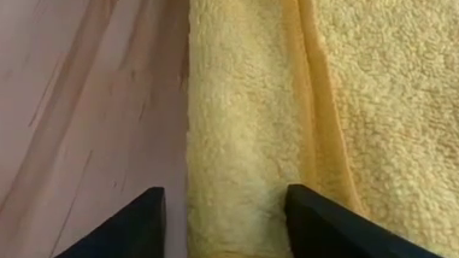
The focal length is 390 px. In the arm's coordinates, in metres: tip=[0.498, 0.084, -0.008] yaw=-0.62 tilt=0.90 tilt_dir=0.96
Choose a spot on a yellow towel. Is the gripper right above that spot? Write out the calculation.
Yellow towel: pixel (381, 36)
Where the gripper would land: (225, 203)
Error right in the image: about 0.057 m
Error up in the image: about 0.061 m
Image right, in the arm's axes = (cos(yaw), sin(yaw)) = (cos(-0.62), sin(-0.62)) = (0.814, -0.581)
Image up, in the arm's axes = (-sin(yaw), cos(yaw)) = (0.581, 0.814)
Move = error right * image right + error up * image up = 0.057 * (0.814, -0.581) + 0.061 * (0.581, 0.814) = (0.082, 0.017) m
New position = tip + move = (0.498, 0.084) + (0.082, 0.017) = (0.580, 0.101) m
Length of the move = sqrt(0.082^2 + 0.017^2) = 0.084 m
Lined up (within 0.02 m)? 0.084 >= 0.02, so no
